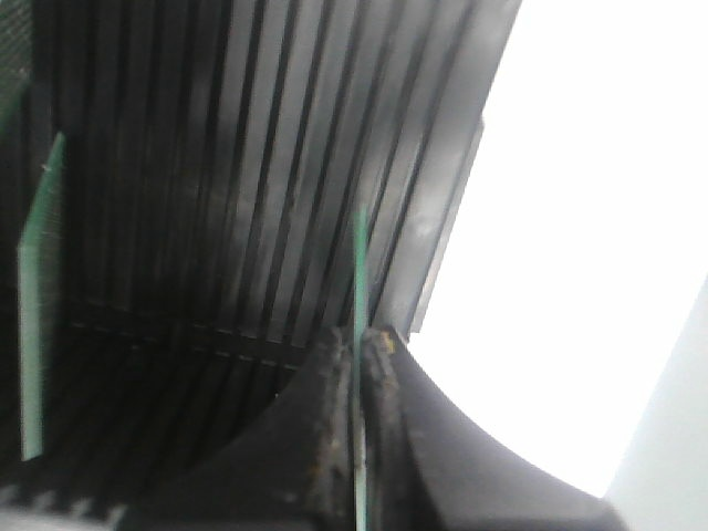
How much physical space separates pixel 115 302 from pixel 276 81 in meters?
0.099

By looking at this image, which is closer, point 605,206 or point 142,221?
point 142,221

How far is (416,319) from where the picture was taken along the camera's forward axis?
0.652ft

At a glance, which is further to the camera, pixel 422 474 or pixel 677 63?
pixel 677 63

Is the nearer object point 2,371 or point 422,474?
point 422,474

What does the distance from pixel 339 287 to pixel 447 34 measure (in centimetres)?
9.0

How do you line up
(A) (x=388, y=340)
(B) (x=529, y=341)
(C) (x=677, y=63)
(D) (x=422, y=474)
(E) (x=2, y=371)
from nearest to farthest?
(D) (x=422, y=474) → (A) (x=388, y=340) → (E) (x=2, y=371) → (C) (x=677, y=63) → (B) (x=529, y=341)

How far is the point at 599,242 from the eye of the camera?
0.215 meters

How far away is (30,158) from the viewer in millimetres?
177

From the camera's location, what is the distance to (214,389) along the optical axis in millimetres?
186

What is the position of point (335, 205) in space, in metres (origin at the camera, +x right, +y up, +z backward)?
(-0.006, 0.012, -0.181)

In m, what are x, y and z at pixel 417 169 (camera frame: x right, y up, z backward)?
(0.020, 0.023, -0.176)

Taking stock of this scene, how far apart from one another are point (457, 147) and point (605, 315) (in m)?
0.108

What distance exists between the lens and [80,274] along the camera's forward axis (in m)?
0.191

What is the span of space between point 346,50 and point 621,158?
0.374 feet

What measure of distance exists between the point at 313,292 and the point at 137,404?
67 mm

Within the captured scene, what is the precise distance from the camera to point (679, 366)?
23.4 cm

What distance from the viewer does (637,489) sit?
25.4cm

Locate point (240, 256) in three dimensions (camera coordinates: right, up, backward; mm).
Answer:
(-40, -5, -189)

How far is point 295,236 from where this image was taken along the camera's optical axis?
7.32 inches

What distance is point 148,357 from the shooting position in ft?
0.625

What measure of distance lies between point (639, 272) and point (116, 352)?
0.201 m

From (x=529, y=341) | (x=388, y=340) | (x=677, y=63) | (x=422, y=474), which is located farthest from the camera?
(x=529, y=341)
